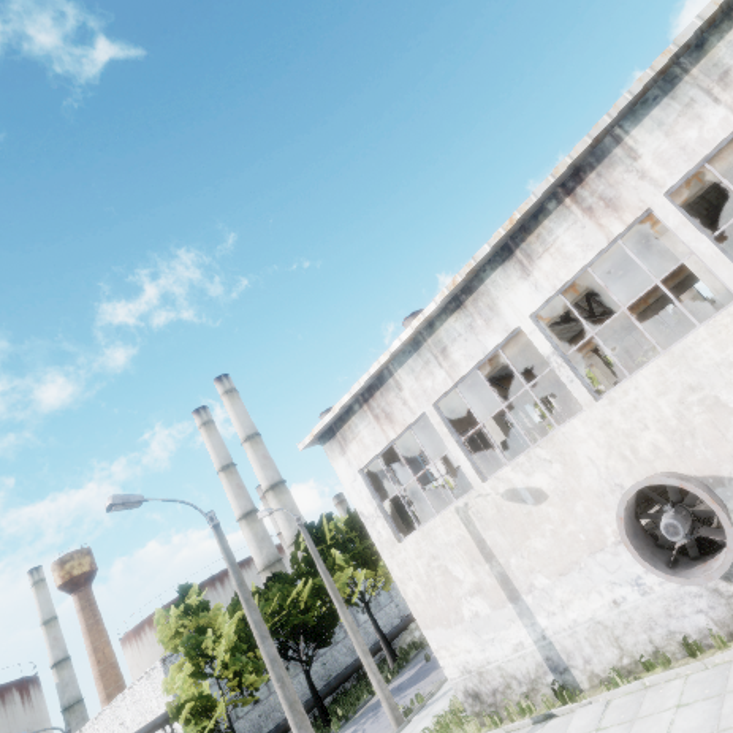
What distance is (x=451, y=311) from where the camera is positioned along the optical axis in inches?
555

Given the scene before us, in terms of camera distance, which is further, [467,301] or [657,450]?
[467,301]

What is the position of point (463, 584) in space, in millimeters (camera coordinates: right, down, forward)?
(2911, 6232, 15171)

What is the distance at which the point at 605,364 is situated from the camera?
25.9 m

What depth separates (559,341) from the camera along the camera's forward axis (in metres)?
28.9

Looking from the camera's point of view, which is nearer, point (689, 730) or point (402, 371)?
point (689, 730)

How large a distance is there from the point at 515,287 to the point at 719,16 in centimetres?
691

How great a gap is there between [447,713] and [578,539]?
8724 millimetres

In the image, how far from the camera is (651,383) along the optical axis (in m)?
10.7

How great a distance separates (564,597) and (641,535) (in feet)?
9.20

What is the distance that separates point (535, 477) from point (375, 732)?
1604cm

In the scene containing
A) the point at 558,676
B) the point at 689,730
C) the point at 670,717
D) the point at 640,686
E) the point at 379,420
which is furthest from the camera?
the point at 379,420

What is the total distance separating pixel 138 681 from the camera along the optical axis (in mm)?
35412

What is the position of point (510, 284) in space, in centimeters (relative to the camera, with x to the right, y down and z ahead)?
(381, -218, 1272)

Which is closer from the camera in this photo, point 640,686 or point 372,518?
point 640,686

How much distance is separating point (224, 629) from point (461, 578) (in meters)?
19.3

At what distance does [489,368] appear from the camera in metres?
16.8

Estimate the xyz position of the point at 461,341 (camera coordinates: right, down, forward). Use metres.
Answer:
(2.74, -0.77, 14.01)

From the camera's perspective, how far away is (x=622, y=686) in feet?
38.2

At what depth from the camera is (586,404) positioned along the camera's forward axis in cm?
1183

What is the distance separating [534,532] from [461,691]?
5948mm

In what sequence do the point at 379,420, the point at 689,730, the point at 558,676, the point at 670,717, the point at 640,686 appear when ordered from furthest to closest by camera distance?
1. the point at 379,420
2. the point at 558,676
3. the point at 640,686
4. the point at 670,717
5. the point at 689,730

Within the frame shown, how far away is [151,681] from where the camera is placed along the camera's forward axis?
3407cm
